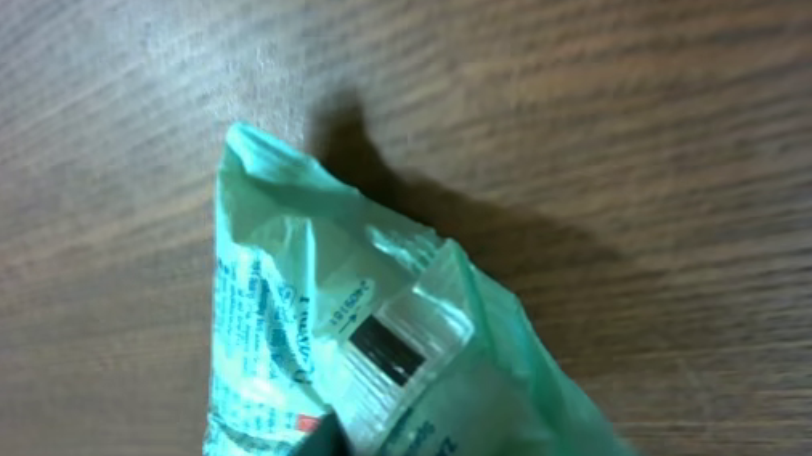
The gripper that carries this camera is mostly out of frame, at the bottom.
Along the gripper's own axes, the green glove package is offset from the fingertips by 0.2 inches left, 1.1 inches up and 0.2 inches back.
